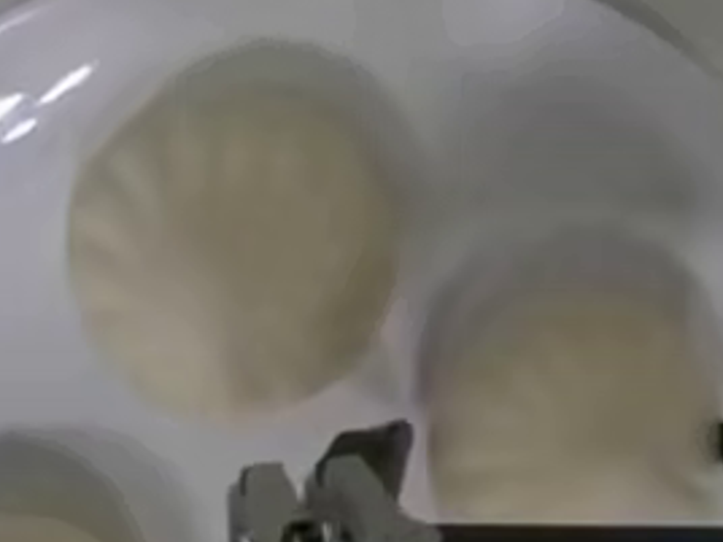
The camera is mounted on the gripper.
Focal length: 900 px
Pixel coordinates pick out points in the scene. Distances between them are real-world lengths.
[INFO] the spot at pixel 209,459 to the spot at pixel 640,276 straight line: 4.9 in
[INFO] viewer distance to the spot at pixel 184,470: 9.7 in
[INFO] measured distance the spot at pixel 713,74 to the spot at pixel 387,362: 4.9 in
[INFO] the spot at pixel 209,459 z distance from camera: 9.7 in
